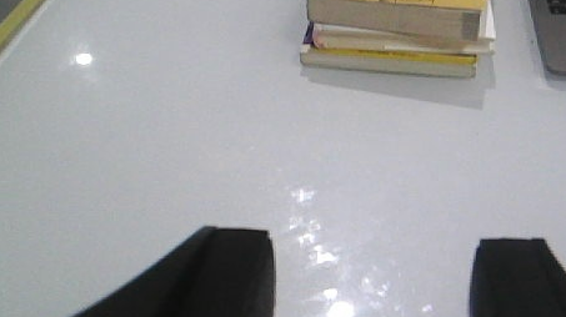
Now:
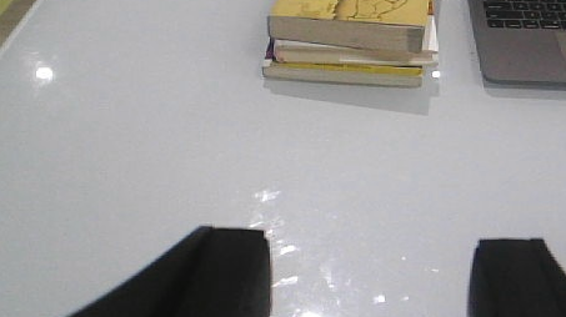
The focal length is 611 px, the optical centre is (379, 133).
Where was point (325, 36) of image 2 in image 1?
[370, 20]
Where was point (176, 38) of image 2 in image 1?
[209, 21]
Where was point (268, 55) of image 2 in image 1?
[306, 40]
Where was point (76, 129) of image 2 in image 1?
[99, 116]
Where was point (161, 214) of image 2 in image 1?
[186, 212]
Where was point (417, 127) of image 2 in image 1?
[471, 123]
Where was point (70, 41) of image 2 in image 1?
[97, 23]
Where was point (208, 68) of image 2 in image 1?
[241, 53]
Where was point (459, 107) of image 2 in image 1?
[517, 102]
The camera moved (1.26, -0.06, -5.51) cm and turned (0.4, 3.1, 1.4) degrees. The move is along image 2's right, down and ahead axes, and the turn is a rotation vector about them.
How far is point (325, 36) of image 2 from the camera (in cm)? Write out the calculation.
Same point in image 1: (370, 20)
Lens distortion: small
Corrected for the turn = (370, 20) rotated by (-0.4, -3.1, -1.4) degrees = (334, 25)
Parallax in y = 25 - 36 = -11 px
Pixels from centre = 25 - 133 = -108 px
Depth = (focal length * move down - pixels from centre * move ahead) / parallax = (611 * (-0.06) - (-108) * (-5.51)) / (-11) = (-36.66 - 595.08) / (-11) = -631.74 / (-11) = 57.4 cm
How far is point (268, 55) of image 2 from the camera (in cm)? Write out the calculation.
Same point in image 1: (306, 40)
Lens distortion: small
Corrected for the turn = (306, 40) rotated by (-0.4, -3.1, -1.4) degrees = (270, 46)
Parallax in y = 46 - 55 = -9 px, too small to triangulate
Depth ~ 58.9 cm
